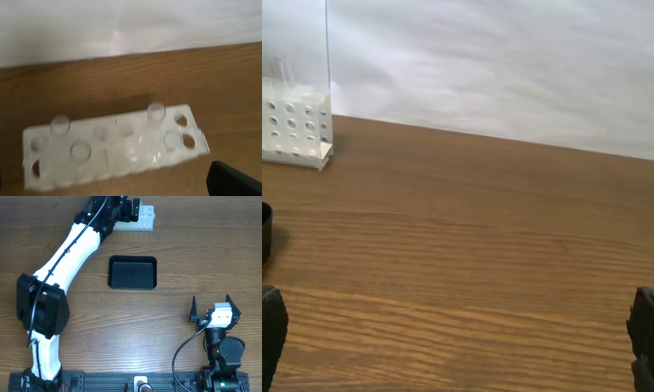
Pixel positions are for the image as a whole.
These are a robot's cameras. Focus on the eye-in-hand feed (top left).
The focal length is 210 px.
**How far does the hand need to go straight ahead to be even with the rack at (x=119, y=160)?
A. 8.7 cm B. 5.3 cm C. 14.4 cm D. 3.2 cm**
A

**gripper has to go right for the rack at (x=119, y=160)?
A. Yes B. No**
A

